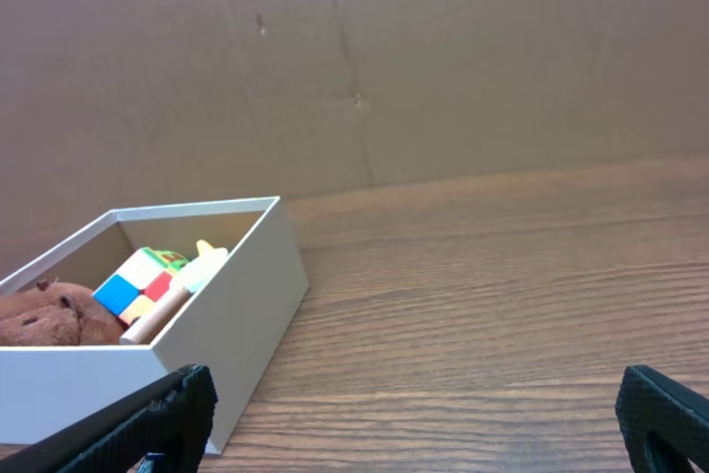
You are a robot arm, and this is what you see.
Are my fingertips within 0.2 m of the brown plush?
no
